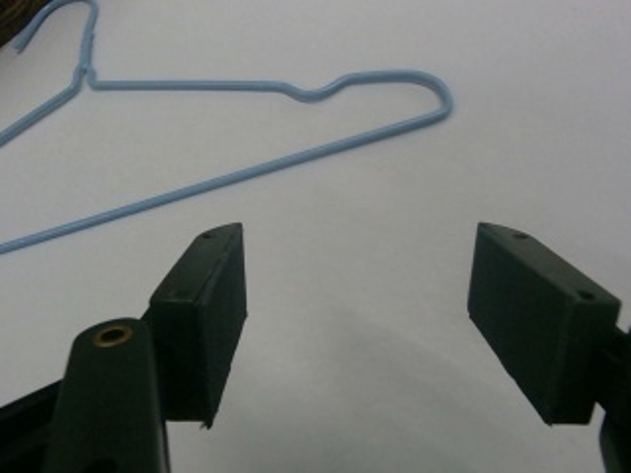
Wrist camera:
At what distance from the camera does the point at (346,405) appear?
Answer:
The depth is 16.2 centimeters.
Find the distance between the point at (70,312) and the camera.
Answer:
Roughly 20.5 centimeters.
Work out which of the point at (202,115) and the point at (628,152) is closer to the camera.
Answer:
Should be the point at (628,152).
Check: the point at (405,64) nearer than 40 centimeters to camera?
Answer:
yes
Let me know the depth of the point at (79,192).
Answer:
I'd estimate 23.4 centimeters.
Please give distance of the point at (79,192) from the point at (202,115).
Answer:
I get 7.9 centimeters.
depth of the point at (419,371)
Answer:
Around 16.1 centimeters.
